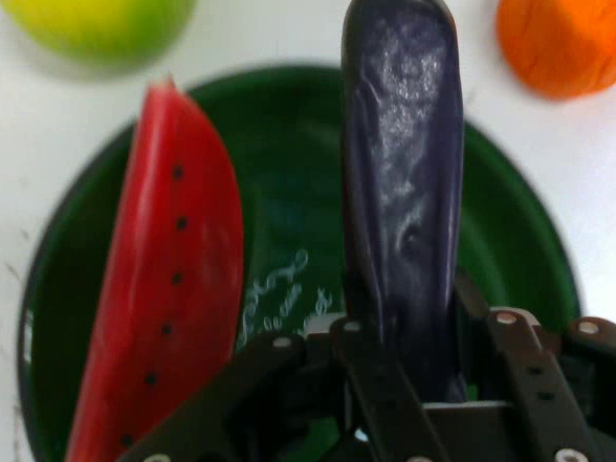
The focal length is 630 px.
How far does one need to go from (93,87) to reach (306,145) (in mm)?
100

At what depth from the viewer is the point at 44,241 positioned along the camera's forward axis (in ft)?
0.833

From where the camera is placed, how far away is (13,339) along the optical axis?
27.4cm

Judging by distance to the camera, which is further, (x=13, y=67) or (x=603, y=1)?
(x=13, y=67)

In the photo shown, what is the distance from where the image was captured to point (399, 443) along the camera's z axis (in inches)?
3.87

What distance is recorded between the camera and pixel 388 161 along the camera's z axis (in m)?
0.173

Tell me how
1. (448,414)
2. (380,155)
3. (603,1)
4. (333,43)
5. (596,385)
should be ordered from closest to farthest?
1. (448,414)
2. (596,385)
3. (380,155)
4. (603,1)
5. (333,43)

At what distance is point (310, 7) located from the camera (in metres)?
0.283

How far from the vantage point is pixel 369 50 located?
0.564 ft

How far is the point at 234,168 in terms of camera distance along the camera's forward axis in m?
0.268

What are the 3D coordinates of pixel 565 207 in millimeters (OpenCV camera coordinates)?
(109, -10, 273)

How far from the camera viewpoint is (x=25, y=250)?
0.279 m

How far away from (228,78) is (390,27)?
0.097 m

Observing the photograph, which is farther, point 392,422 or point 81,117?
point 81,117

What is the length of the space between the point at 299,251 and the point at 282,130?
52mm

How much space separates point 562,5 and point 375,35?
100mm

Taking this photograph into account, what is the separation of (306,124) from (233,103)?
0.032 metres

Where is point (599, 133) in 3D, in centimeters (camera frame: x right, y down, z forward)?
(12.5, -4.2, 27.5)

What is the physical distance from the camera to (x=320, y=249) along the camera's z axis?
26.7 centimetres

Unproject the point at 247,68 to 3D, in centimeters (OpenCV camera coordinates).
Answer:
(-2.4, -6.5, 25.4)

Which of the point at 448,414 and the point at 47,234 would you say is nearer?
the point at 448,414

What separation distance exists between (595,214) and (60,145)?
9.22 inches

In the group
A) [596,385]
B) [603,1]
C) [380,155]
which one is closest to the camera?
[596,385]
